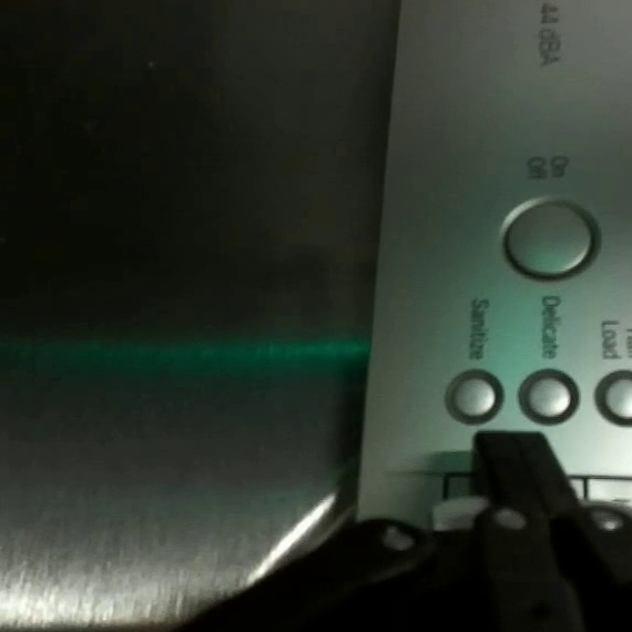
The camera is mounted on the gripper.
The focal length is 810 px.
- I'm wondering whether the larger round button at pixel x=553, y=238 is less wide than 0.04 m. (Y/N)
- Y
